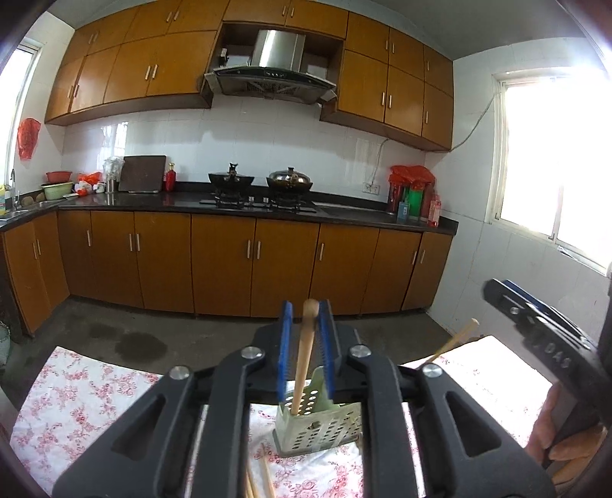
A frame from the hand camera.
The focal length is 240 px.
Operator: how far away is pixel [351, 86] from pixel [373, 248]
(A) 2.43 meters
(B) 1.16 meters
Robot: B
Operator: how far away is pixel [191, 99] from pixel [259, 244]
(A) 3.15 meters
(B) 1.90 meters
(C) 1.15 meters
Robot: C
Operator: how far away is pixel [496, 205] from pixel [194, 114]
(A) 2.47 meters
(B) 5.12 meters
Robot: A
